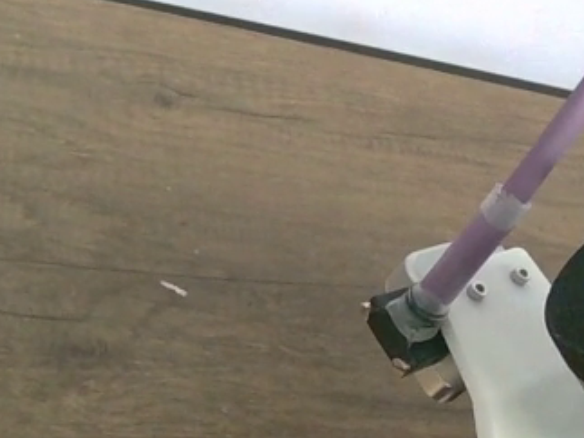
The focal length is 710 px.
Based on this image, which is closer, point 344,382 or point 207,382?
point 207,382

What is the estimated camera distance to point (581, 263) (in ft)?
0.420

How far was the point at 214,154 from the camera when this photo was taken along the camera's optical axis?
449 millimetres

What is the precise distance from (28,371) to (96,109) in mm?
182

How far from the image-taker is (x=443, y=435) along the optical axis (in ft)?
1.224

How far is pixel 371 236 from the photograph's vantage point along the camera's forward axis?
1.473ft

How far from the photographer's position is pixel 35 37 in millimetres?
461

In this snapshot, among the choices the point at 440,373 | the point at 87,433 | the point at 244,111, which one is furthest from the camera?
the point at 244,111

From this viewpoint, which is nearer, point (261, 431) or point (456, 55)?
point (261, 431)

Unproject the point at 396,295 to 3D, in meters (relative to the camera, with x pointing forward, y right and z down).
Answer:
(0.198, 0.029, 0.022)

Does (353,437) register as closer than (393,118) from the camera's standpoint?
Yes

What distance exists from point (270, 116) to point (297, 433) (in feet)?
0.746

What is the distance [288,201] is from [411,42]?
0.802 feet

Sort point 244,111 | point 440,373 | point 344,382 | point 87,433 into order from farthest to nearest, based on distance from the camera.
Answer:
1. point 244,111
2. point 344,382
3. point 87,433
4. point 440,373

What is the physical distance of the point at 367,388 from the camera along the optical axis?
1.235ft

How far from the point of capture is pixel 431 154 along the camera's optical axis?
0.522m

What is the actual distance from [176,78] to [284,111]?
0.077 m

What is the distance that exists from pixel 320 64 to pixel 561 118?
15.55 inches

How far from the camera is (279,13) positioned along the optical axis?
0.579 meters

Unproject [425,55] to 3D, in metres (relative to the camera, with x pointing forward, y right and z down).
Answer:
(0.631, 0.115, -0.140)

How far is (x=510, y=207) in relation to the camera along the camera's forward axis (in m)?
0.168

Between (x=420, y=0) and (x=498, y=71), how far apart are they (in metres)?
0.114

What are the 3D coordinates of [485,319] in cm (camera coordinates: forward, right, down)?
(19.5, 5.3, 2.8)
